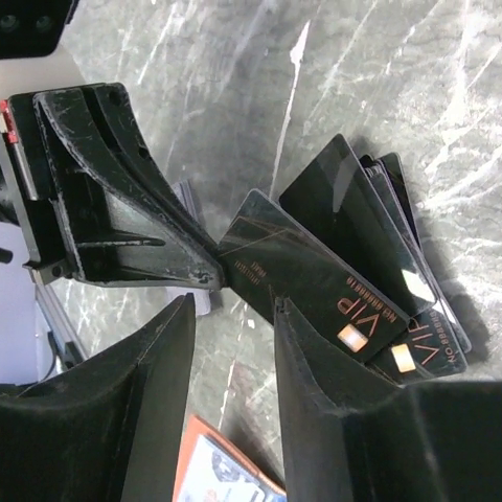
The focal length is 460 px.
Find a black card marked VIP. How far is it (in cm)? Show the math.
Location: (282, 266)
Edge pixels: (230, 228), (379, 352)
Span in pixels = sqrt((379 - 230)^2 + (352 - 228)^2) = 194 px
Physical span ≈ 8.7 cm
Distance = focal length * physical span / span in pixels = 460 * 8.7 / 194 = 20.6 cm
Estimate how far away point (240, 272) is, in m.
0.217
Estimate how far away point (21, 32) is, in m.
0.211
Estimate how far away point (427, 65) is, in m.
0.177
